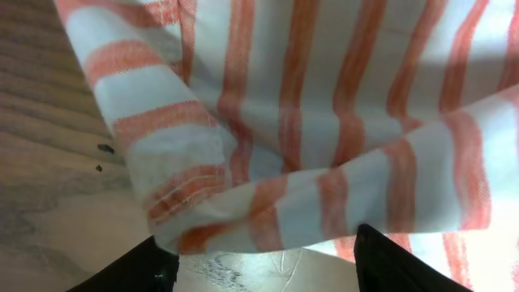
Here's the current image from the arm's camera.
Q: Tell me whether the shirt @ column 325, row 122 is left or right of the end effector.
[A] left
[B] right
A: [B] right
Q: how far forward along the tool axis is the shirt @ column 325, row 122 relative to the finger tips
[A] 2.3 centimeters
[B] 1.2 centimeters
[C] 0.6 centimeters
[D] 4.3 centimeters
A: [A] 2.3 centimeters
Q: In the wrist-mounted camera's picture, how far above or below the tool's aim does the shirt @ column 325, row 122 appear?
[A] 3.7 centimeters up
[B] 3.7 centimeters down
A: [A] 3.7 centimeters up
